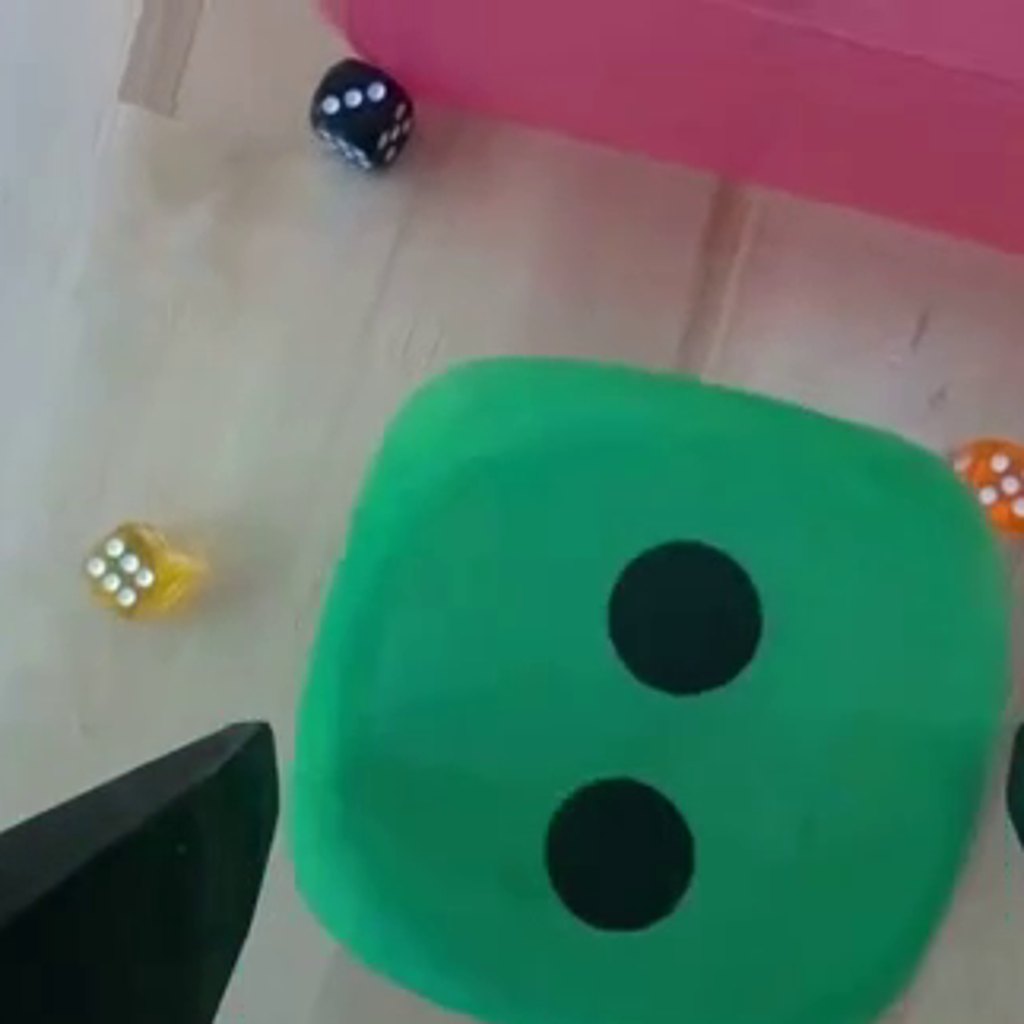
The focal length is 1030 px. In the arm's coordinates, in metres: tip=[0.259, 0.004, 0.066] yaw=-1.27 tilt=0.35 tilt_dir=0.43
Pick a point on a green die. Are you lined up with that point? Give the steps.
Green die: pixel (645, 762)
Going straight down, the gripper lands at: (651, 758)
Gap right in the picture ≈ -0.001 m
Gap up in the picture ≈ 0.000 m
Picture right, in the arm's axes = (cos(yaw), sin(yaw)) = (cos(-1.27), sin(-1.27)) = (0.296, -0.955)
Picture up, in the arm's axes = (-sin(yaw), cos(yaw)) = (0.955, 0.296)
Move = gap right × picture right + gap up × picture up = -0.001 × (0.296, -0.955) + 0.000 × (0.955, 0.296) = (0.000, 0.001) m
New position = tip + move = (0.259, 0.004) + (0.000, 0.001) = (0.259, 0.005) m
Length of the move = √(0.000² + 0.001²) = 0.001 m
Lined up (within 0.02 m)? 0.001 < 0.02, so yes
